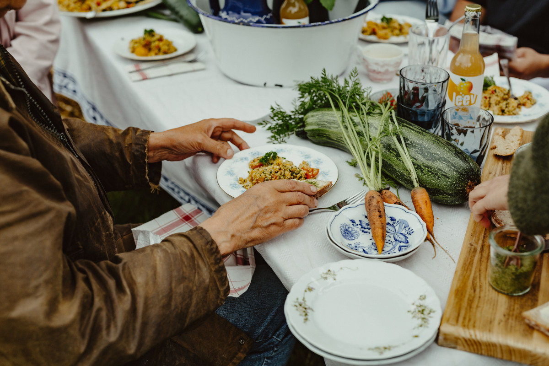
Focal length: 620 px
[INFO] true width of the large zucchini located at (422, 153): 88 millimeters
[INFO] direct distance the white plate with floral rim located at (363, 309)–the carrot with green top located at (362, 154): 305 millimeters
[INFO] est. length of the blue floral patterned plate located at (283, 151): 188 millimeters
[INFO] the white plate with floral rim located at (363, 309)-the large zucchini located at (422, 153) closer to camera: the white plate with floral rim
